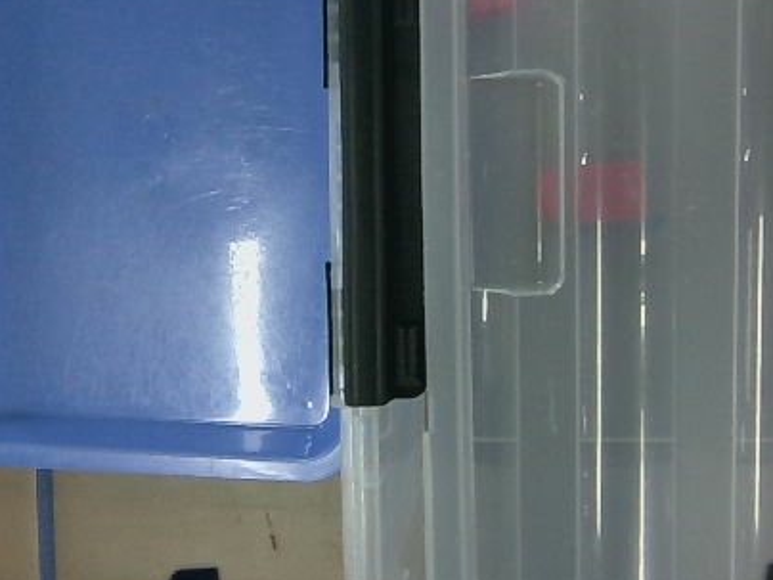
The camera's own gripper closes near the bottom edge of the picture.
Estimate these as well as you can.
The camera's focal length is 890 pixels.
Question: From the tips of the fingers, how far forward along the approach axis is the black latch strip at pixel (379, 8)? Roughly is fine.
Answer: 183 mm

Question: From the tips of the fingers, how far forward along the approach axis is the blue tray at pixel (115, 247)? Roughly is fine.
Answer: 356 mm

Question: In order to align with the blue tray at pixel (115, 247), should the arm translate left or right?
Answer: left

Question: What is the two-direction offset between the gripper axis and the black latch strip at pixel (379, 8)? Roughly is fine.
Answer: left: 31 mm and up: 131 mm

